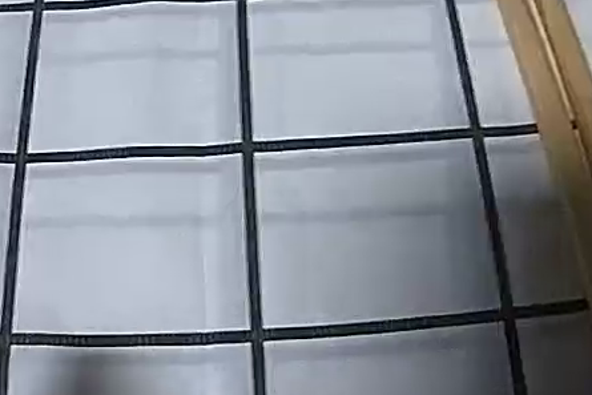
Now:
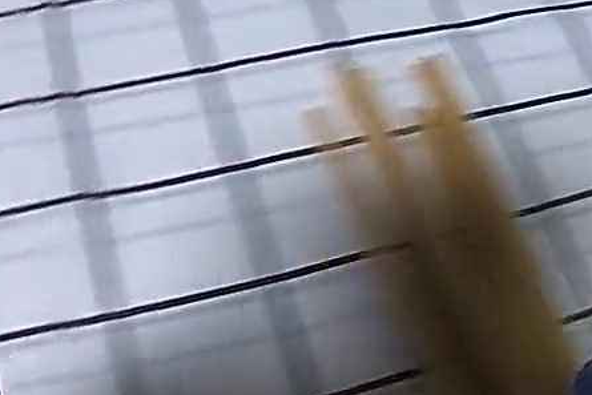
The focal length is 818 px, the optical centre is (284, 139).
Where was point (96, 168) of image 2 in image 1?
out of view
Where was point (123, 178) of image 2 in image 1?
out of view
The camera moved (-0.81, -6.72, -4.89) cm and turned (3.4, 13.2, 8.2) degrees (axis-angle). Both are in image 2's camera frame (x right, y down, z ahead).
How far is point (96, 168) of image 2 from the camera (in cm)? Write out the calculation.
Match in image 1: out of view, so can't triangulate
Depth by eye ≈ 25.0 cm
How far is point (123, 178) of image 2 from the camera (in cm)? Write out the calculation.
Match in image 1: out of view, so can't triangulate
Depth by eye ≈ 24.9 cm
